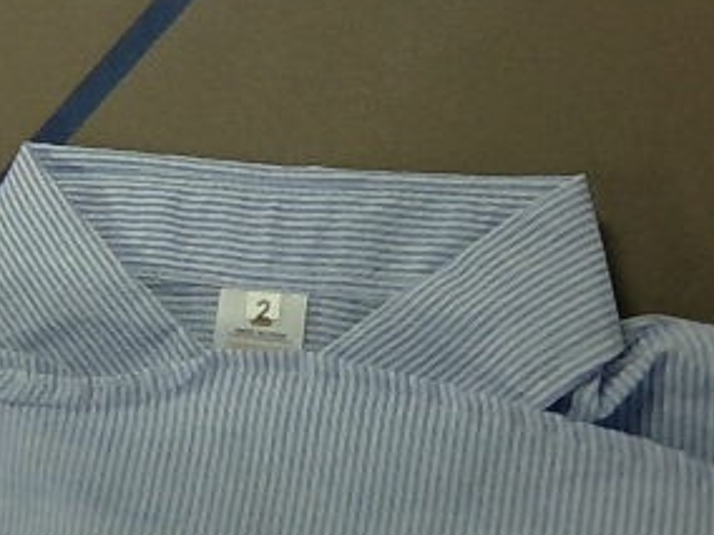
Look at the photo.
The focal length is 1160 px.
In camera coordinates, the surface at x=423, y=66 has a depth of 0.332 meters.
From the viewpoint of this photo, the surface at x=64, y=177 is 0.340 meters away.
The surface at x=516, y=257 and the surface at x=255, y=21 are 0.106 meters apart.
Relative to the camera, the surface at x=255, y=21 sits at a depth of 0.343 meters.
